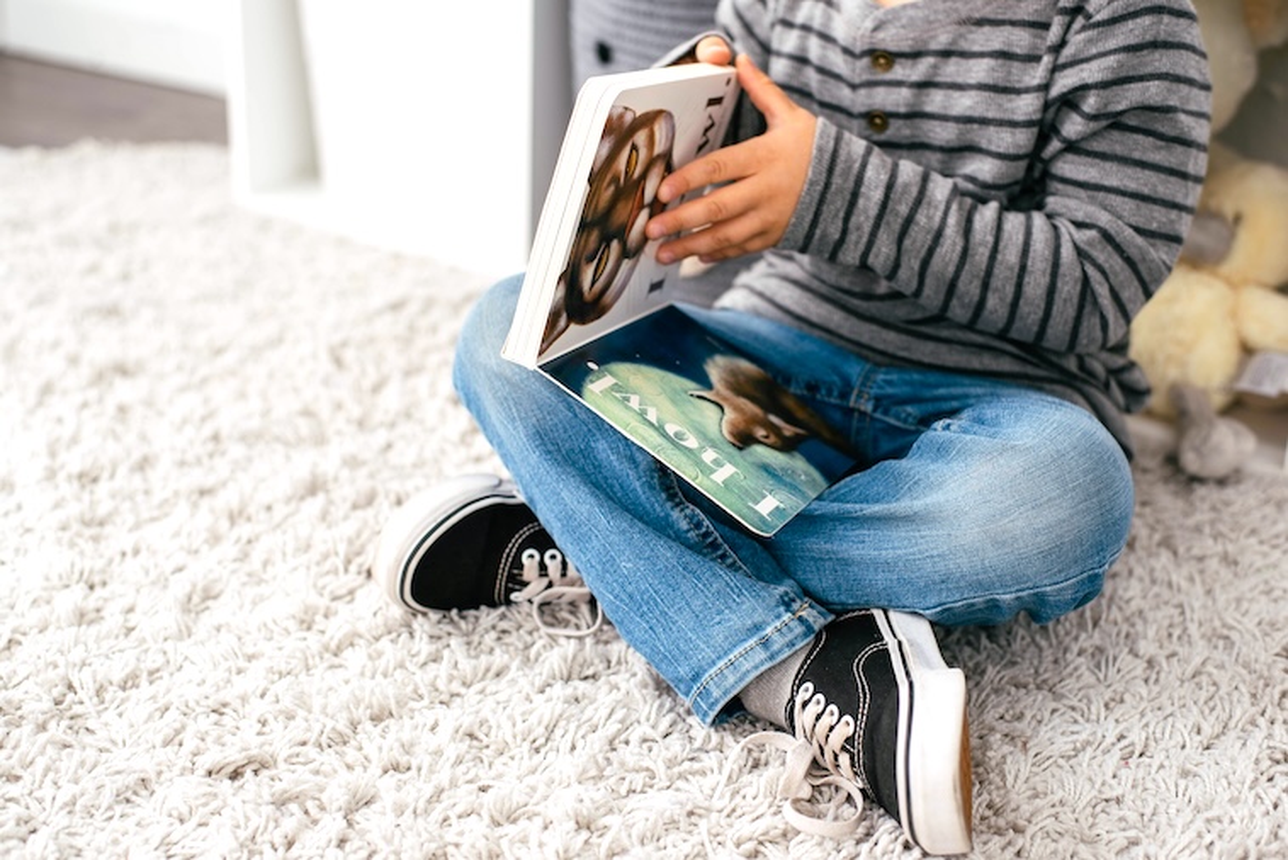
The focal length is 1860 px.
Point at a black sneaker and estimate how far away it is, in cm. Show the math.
Position in the image: (476, 553)
Edge pixels: (384, 527), (597, 604)
Apparent size = √((597 - 384)² + (604 - 527)²) = 226 px
Physical size ≈ 12.7 cm
Distance from the camera = focal length · physical size / apparent size = 1860 · 12.7 / 226 = 104.5 cm
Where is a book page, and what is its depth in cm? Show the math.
Position in the image: (615, 204)
Edge pixels: (534, 364), (690, 65)
Apparent size = √((690 - 534)² + (364 - 65)²) = 337 px
Physical size ≈ 17.2 cm
Distance from the camera = focal length · physical size / apparent size = 1860 · 17.2 / 337 = 94.9 cm
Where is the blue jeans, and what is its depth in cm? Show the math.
Position in the image: (857, 544)
Edge pixels: (520, 488), (1127, 519)
Apparent size = √((1127 - 520)² + (519 - 488)²) = 608 px
Physical size ≈ 32.2 cm
Distance from the camera = focal length · physical size / apparent size = 1860 · 32.2 / 608 = 98.5 cm
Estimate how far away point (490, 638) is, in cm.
103.0
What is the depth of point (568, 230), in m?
0.917
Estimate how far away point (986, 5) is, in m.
1.050
